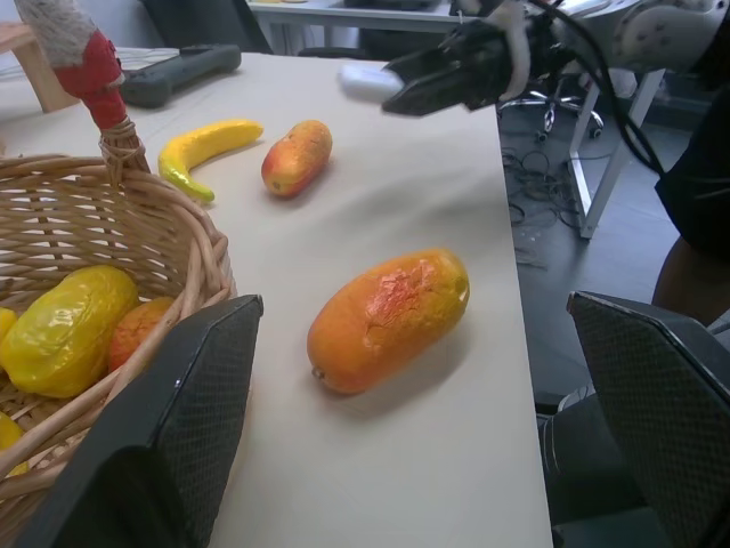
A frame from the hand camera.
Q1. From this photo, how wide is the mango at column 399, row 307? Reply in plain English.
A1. From the image, the width of the mango at column 399, row 307 is estimated at 52 mm.

